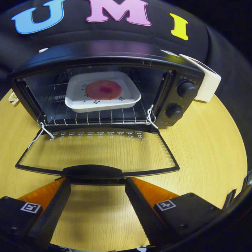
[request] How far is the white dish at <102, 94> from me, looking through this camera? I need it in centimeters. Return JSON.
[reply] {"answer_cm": 26.8}
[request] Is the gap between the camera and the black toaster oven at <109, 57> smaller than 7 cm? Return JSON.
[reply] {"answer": false}
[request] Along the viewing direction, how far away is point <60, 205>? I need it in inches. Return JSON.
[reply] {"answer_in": 2.8}
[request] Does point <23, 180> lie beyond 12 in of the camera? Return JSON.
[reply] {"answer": false}
